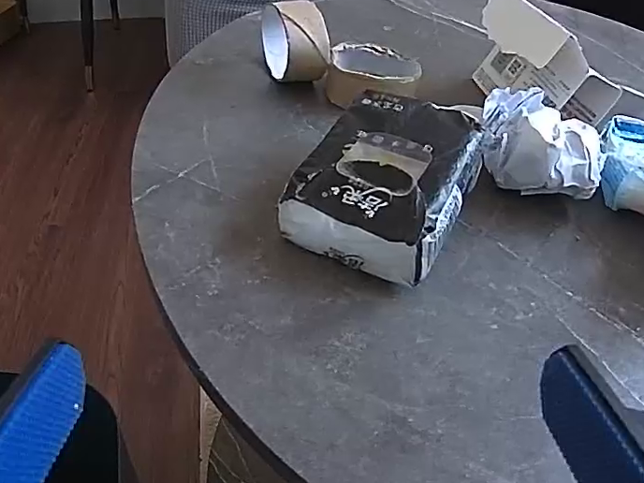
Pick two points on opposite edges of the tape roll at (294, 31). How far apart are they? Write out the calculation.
Real span ≈ 4.2 cm
Opposite edges: (291, 0), (300, 82)
Span in pixels = √((300 - 291)² + (82 - 0)²) = 82 px
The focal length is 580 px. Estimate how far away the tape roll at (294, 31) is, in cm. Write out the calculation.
Distance from the camera = focal length × real span / span in pixels = 580 × 4.2 / 82 = 29.7 cm
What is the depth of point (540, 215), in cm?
22.8
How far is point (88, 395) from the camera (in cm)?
39.9
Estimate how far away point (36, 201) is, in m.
0.992
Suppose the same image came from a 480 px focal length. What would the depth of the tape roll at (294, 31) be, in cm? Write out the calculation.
Distance from the camera = focal length × real span / span in pixels = 480 × 4.2 / 82 = 24.6 cm
